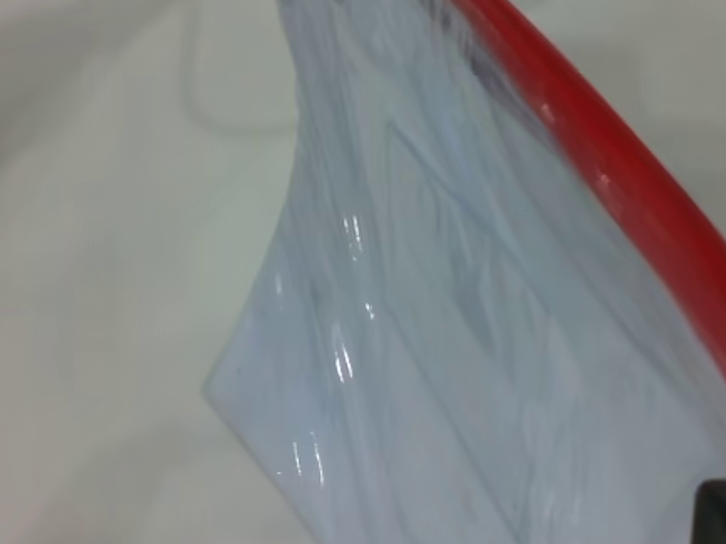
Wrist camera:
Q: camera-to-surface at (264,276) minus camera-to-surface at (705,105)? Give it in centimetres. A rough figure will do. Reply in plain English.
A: by 6 centimeters
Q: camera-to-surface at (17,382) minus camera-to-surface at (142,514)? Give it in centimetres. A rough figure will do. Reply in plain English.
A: by 7 centimeters
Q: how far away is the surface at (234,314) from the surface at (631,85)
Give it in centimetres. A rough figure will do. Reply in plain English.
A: Looks like 19 centimeters.
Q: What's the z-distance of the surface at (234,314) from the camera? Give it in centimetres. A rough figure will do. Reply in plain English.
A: 43 centimeters.
